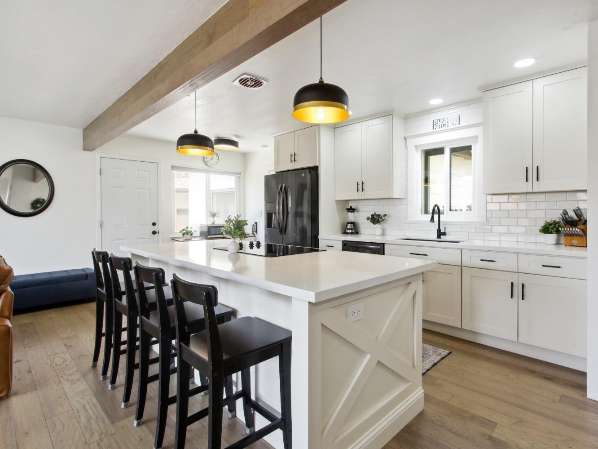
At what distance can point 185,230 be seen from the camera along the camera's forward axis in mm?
6015

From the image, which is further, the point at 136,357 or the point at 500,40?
the point at 136,357

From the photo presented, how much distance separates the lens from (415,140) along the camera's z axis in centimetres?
408

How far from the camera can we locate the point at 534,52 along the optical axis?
2450 mm

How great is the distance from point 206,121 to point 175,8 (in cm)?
249

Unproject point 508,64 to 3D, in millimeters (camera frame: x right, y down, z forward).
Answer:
(1771, -1347, 2662)

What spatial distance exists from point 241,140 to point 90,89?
2549mm

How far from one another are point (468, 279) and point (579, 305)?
0.83 metres

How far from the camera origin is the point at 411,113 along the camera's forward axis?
13.3ft

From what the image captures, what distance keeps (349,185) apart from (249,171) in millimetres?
3039

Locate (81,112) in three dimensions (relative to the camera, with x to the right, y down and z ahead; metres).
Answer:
(-2.71, -1.40, 4.18)

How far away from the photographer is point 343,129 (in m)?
4.49

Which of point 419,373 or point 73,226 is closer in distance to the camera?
point 419,373

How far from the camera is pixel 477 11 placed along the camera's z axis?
1989 mm

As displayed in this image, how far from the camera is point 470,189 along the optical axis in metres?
3.70

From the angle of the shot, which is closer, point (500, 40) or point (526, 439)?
point (526, 439)

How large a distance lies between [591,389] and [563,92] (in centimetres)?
233

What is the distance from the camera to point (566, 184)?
2.68 meters

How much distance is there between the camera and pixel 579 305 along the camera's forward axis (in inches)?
94.5

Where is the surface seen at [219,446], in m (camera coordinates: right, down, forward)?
(-0.32, 0.90, 1.33)

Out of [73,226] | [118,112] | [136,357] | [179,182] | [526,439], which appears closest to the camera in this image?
[526,439]

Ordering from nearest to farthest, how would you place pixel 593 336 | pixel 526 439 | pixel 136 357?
1. pixel 526 439
2. pixel 593 336
3. pixel 136 357

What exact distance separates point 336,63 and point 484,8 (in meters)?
1.13
